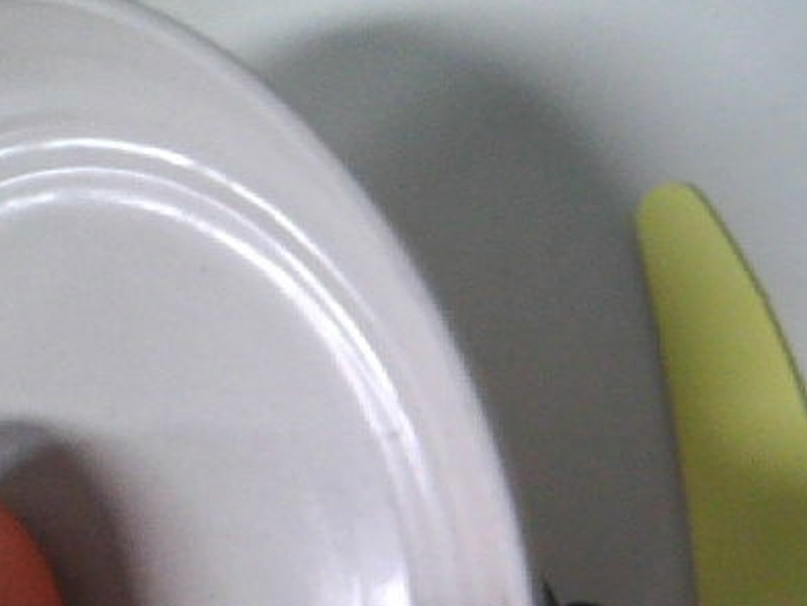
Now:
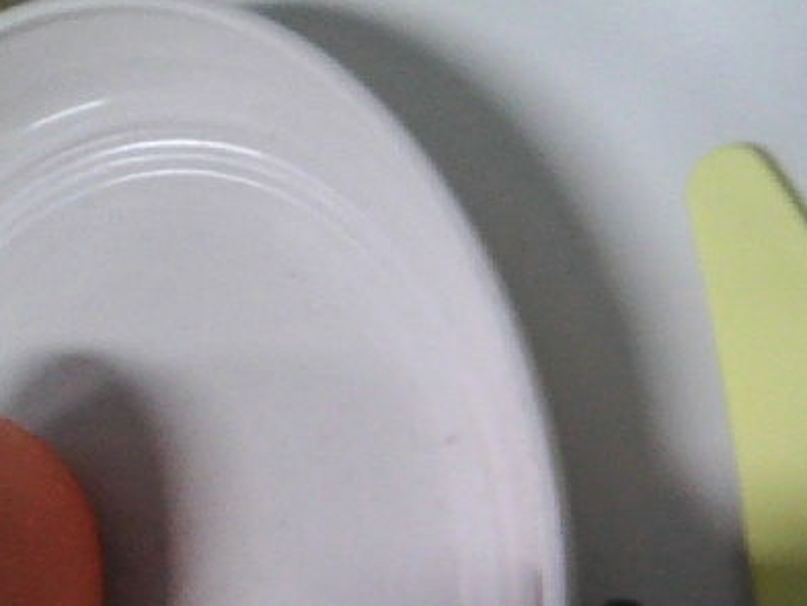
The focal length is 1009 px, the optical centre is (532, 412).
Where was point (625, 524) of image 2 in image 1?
[588, 490]
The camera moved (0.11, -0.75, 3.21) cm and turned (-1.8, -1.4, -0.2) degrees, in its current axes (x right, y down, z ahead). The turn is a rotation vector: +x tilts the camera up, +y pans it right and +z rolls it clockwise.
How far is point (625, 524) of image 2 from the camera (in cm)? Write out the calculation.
In image 1: (588, 490)
Lens distortion: small
Corrected for the turn = (588, 490) rotated by (1.8, 1.4, 0.2) degrees = (612, 459)
Disparity in y = 459 - 524 = -65 px
Pixels from centre = 459 - 412 = 47 px
Depth = (focal length × move down - pixels from centre × move ahead) / disparity = (1009 × (-0.75) - 47 × 3.21) / (-65) = (-756.75 - 150.87) / (-65) = -907.62 / (-65) = 14.0 cm
